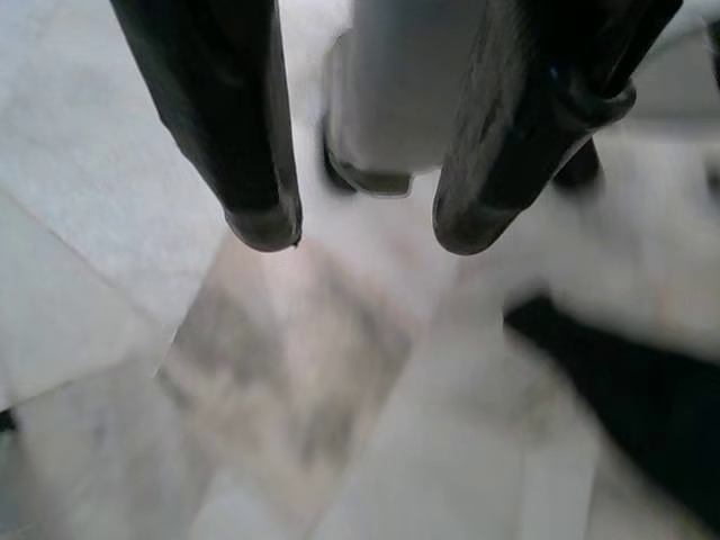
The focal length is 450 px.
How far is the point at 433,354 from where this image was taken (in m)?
0.63

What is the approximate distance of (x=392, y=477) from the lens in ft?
2.12

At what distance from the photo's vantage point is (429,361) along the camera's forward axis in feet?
2.07

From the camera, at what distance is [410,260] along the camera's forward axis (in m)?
0.61

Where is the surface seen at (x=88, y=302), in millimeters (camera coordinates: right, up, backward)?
(-362, -35, -592)

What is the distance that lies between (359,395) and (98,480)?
0.38 m

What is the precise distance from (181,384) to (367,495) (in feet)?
1.01

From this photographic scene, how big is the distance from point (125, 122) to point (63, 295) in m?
0.24

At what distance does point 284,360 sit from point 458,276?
266 millimetres

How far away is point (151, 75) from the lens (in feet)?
0.21

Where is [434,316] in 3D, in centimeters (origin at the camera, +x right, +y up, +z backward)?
(10.2, -5.6, -62.6)

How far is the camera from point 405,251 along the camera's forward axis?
613 millimetres

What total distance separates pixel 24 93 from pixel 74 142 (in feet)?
0.28

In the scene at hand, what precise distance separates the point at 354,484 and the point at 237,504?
0.550 feet

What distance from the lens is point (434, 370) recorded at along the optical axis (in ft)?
2.08

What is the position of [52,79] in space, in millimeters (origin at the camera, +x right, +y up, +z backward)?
(-397, 253, -575)

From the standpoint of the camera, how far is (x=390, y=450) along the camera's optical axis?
0.64 m

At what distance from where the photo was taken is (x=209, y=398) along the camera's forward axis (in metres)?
0.61
